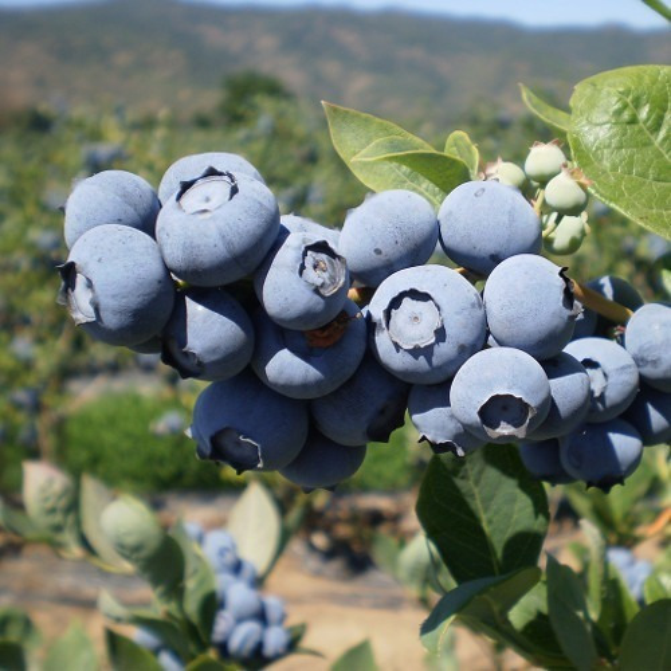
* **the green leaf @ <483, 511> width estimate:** 2.4 cm
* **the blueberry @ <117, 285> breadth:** 1.6 cm
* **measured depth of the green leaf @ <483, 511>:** 23.5 cm
